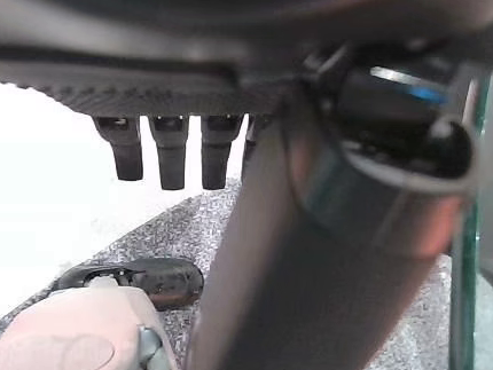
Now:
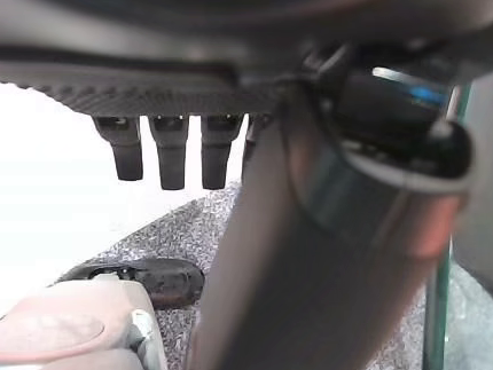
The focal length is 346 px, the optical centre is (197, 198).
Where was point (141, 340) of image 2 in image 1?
[151, 357]
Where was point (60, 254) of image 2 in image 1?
[53, 257]
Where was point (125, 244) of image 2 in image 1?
[121, 245]
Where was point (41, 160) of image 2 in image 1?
[31, 159]
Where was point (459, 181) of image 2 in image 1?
on the gripper
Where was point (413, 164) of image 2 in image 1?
on the gripper
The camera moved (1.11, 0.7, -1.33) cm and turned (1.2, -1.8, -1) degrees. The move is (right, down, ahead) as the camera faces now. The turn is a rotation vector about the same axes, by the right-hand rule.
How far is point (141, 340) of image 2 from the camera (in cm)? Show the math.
Match in image 1: (151, 357)
Lens distortion: small
Corrected for the turn = (151, 357) rotated by (-1.2, 1.8, 1) degrees = (159, 364)
Disparity in y = 364 − 340 = 24 px
Pixels from centre = 364 − 198 = 166 px
Depth = (focal length × move down − pixels from centre × move ahead) / disparity = (346 × 0.7 − 166 × (-1.33)) / 24 = (242.2 − (-220.78)) / 24 = 462.98 / 24 = 19.3 cm
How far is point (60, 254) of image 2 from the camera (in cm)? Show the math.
Match in image 1: (53, 257)
Lens distortion: small
Corrected for the turn = (53, 257) rotated by (-1.2, 1.8, 1) degrees = (64, 261)
Disparity in y = 261 − 254 = 7 px, too small to triangulate
Depth by eye ≈ 47.6 cm
